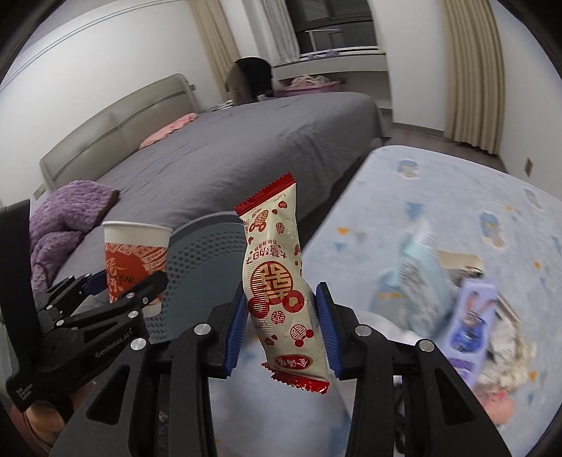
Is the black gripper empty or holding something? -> holding something
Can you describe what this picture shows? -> A black gripper holds a red and cream patterned item in front of a pale patterned table with assorted things on it, with a bed and curtains in the room behind.
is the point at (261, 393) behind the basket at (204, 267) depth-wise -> No.
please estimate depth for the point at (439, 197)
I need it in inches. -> About 11.5 inches.
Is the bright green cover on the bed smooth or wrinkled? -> The bed cover is grey, not bright green.
